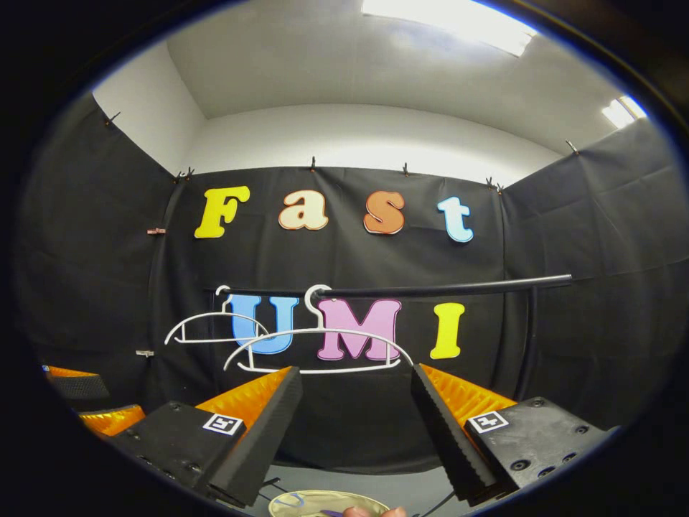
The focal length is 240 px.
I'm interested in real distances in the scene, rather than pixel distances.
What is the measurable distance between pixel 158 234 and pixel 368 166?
1163mm

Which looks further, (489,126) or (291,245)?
(489,126)

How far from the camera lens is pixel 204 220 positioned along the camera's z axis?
36.89 inches

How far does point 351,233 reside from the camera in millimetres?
976

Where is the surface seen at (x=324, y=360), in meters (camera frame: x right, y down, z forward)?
(-0.082, 0.457, 0.832)

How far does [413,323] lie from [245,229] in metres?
0.859

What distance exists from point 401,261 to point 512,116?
2181 mm

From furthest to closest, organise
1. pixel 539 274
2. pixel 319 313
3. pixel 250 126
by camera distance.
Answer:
1. pixel 250 126
2. pixel 539 274
3. pixel 319 313

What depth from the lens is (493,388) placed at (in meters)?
0.817

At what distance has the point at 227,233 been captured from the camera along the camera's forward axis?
932 mm

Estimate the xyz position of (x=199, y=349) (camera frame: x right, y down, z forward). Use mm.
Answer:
(-738, 508, 903)

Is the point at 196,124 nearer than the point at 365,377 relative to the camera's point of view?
No

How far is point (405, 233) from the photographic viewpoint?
0.988 metres

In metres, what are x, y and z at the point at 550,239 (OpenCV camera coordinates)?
(0.972, -0.112, 0.763)

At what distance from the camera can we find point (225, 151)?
4.471ft

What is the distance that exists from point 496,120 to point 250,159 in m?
2.293

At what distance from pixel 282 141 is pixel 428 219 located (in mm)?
1221

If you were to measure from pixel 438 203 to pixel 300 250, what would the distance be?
715mm

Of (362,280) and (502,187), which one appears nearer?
(362,280)

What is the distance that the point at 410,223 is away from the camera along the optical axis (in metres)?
1.002

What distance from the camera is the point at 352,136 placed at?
151.0 cm

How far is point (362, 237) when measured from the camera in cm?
97.5

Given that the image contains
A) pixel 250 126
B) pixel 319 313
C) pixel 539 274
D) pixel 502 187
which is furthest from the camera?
pixel 250 126
